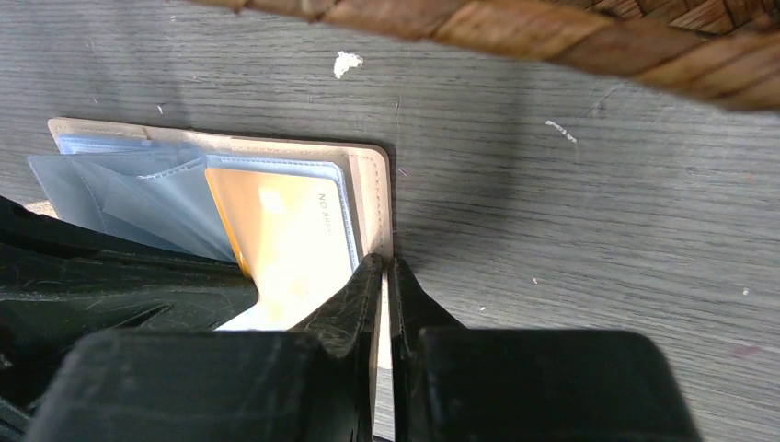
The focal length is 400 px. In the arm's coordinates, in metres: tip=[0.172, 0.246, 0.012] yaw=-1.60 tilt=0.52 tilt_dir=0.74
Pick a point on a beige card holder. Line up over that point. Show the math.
Beige card holder: pixel (361, 158)
Where the gripper would land: (387, 263)
Gap right in the image ~ -0.007 m
Gap up in the image ~ 0.042 m
Image right, in the arm's axes = (cos(yaw), sin(yaw)) = (cos(-1.60), sin(-1.60)) = (-0.029, -1.000)
Image up, in the arm's axes = (-sin(yaw), cos(yaw)) = (1.000, -0.029)
Move = gap right * image right + gap up * image up = -0.007 * (-0.029, -1.000) + 0.042 * (1.000, -0.029) = (0.042, 0.006) m
Goal = tip + move = (0.172, 0.246) + (0.042, 0.006) = (0.214, 0.252) m
Length of the move = sqrt(0.042**2 + 0.006**2) = 0.042 m
Lined up already (within 0.02 m)? 0.042 >= 0.02, so no
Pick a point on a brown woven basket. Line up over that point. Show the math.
Brown woven basket: pixel (694, 48)
Where the gripper would land: (387, 263)
Gap right in the image ~ 0.076 m
Gap up in the image ~ 0.079 m
Image right, in the arm's axes = (cos(yaw), sin(yaw)) = (cos(-1.60), sin(-1.60)) = (-0.029, -1.000)
Image up, in the arm's axes = (-sin(yaw), cos(yaw)) = (1.000, -0.029)
Move = gap right * image right + gap up * image up = 0.076 * (-0.029, -1.000) + 0.079 * (1.000, -0.029) = (0.077, -0.078) m
Goal = tip + move = (0.172, 0.246) + (0.077, -0.078) = (0.249, 0.168) m
Length of the move = sqrt(0.077**2 + (-0.078)**2) = 0.110 m
Lined up already (within 0.02 m)? 0.110 >= 0.02, so no
